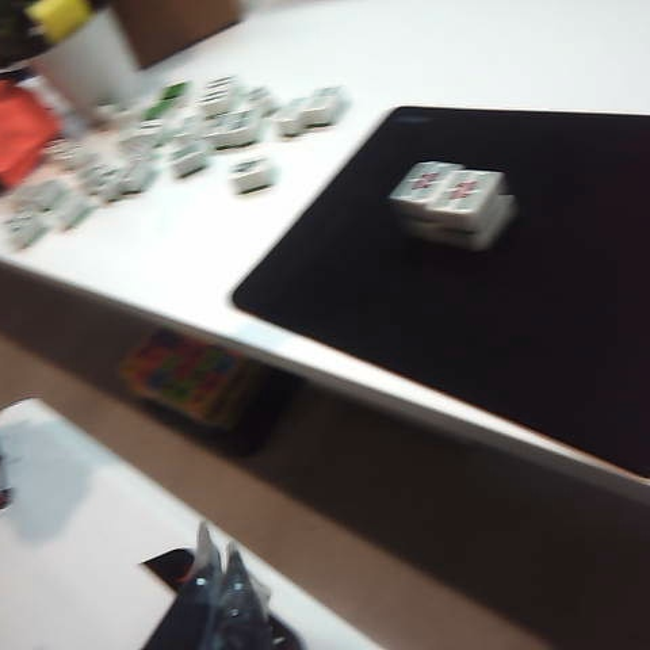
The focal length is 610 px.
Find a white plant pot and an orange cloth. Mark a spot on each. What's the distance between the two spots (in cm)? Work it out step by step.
White plant pot: at (91, 67), depth ≈ 92.1 cm
Orange cloth: at (2, 129), depth ≈ 94.4 cm
Gap in the image plane ≈ 16.7 cm
Depth gap = 94.4 − 92.1 = 2.3 cm
Straight-line distance = √(gap in the image plane² + depth gap²) = √(16.7² + 2.3²) = 16.9 cm
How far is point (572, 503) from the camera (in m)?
1.067
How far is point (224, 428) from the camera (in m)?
1.336
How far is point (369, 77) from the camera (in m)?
0.713
